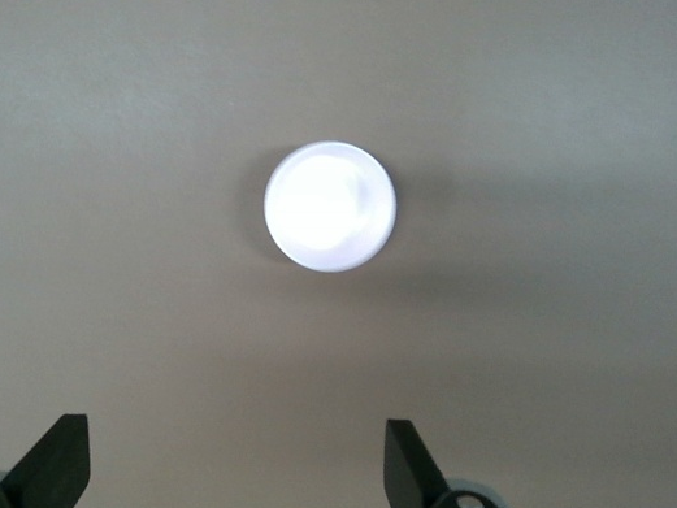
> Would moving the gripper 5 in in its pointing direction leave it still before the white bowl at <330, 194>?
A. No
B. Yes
B.
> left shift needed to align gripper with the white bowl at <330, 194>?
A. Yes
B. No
B.
